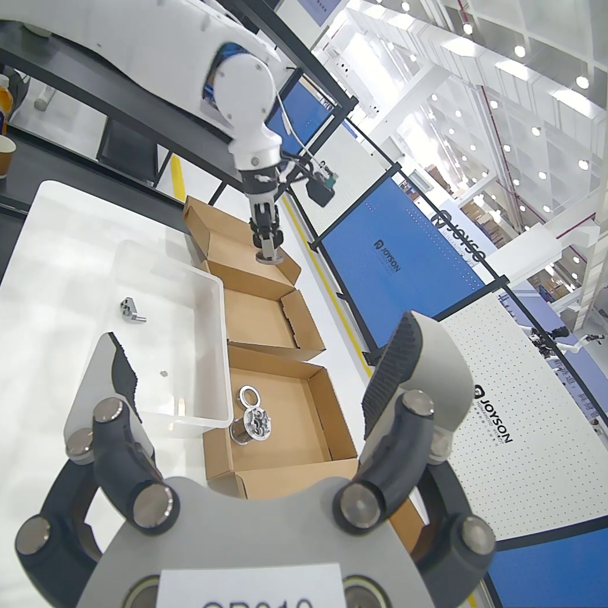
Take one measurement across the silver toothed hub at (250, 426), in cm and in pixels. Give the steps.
True size ≈ 4.8 cm
Edges: (246, 410), (253, 439)
Size in pixels = √((253 - 246)² + (439 - 410)²) = 30 px
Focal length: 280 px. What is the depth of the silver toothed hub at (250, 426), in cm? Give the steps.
Distance from the camera = focal length · true size / size in pixels = 280 · 4.8 / 30 = 44.8 cm
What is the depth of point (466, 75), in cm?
390.8
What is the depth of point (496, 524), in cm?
155.3
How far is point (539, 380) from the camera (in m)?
1.68
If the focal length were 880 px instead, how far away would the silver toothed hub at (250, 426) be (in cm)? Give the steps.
Distance from the camera = focal length · true size / size in pixels = 880 · 4.8 / 30 = 140.8 cm
